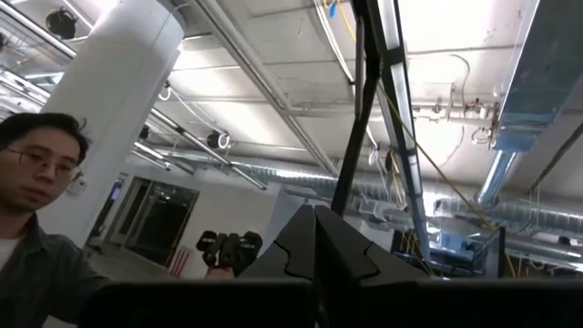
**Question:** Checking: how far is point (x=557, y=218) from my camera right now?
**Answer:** around 3.73 m

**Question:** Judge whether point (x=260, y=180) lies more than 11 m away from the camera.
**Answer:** no

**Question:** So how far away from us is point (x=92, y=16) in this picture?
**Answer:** around 3.23 m

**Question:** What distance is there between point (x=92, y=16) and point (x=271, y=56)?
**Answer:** around 2.05 m

